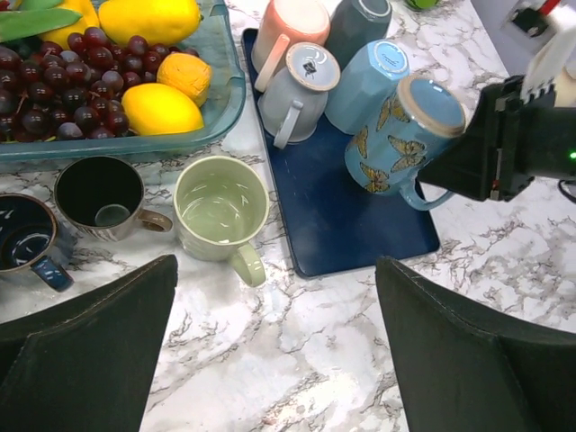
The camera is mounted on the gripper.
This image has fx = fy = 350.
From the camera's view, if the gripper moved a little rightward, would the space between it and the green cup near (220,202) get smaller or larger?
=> Larger
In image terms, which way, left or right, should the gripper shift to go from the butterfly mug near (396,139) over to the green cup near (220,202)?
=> Left
